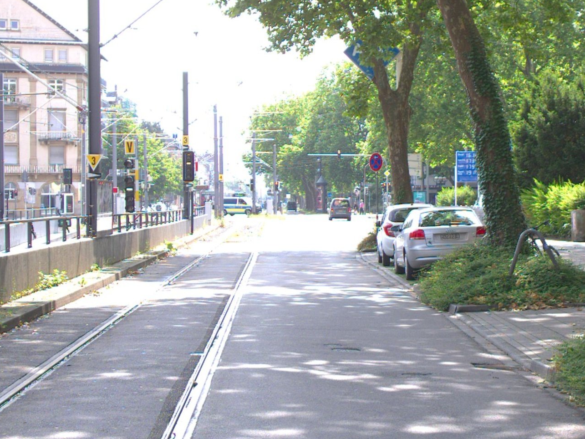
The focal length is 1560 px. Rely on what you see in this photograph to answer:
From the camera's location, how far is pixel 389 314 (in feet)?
71.0

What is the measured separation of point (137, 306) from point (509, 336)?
6.74m

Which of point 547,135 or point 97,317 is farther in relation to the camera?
point 547,135

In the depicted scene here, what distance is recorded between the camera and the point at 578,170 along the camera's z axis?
58240mm

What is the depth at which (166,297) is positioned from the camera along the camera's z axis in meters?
25.5

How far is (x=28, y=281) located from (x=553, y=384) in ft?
33.5

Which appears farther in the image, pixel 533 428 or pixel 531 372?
pixel 531 372

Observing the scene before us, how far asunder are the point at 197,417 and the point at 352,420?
44.9 inches

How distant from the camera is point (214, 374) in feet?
46.6

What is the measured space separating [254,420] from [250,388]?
6.63ft

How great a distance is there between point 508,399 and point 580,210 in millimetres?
40788

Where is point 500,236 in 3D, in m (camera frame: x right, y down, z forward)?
(4.07, 0.33, 30.52)

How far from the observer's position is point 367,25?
51.5 metres

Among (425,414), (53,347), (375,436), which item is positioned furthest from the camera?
(53,347)

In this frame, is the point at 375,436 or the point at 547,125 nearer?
the point at 375,436

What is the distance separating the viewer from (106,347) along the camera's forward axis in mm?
16555

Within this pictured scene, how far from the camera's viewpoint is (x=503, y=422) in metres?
11.2

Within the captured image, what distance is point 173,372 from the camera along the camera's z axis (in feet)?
45.7

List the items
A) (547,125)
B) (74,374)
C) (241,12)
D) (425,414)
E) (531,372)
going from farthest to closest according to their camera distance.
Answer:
(547,125) > (241,12) > (531,372) > (74,374) > (425,414)

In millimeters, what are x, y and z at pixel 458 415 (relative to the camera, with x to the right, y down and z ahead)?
(1216, 1423, 11427)

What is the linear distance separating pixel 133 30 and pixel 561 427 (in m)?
23.6

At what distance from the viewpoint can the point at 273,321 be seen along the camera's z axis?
20.1 meters

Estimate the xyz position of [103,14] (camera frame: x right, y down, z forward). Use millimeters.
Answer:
(-4032, -4338, 33259)
